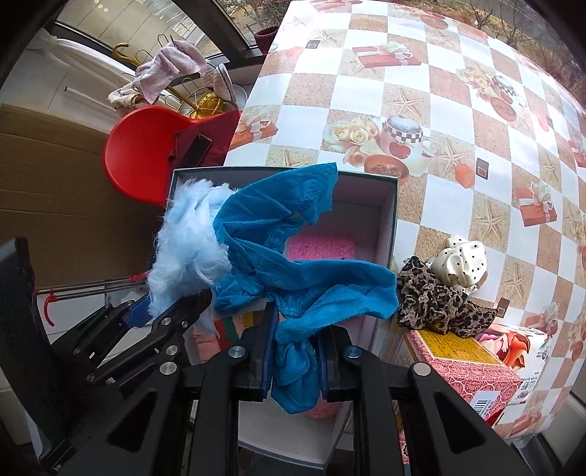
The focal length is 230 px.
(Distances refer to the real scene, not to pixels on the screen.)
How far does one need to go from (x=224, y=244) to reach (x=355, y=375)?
0.261 ft

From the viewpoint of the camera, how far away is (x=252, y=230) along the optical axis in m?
0.105

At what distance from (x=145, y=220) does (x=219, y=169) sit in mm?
851

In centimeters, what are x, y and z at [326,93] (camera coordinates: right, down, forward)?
(4.2, -20.8, 24.5)

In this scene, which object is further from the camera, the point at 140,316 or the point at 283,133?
the point at 283,133

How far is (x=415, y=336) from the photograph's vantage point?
0.143 meters

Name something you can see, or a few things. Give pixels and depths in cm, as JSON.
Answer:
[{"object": "checkered tablecloth", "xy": [458, 110], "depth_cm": 19.7}, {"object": "blue cloth", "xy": [265, 267], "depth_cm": 10.0}]

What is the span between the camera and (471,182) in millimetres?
200

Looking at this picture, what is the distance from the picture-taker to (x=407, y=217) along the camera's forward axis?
0.738ft

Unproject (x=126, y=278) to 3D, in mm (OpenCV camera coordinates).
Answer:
(-694, 116, 733)

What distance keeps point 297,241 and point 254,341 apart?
0.524 feet

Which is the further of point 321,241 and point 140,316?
point 321,241

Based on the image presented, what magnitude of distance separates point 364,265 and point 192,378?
83 millimetres

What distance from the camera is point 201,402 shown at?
0.052 meters

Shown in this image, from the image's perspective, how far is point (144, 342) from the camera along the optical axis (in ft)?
0.316

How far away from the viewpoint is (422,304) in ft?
0.498

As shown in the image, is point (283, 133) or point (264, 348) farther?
point (283, 133)

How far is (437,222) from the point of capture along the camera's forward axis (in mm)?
215
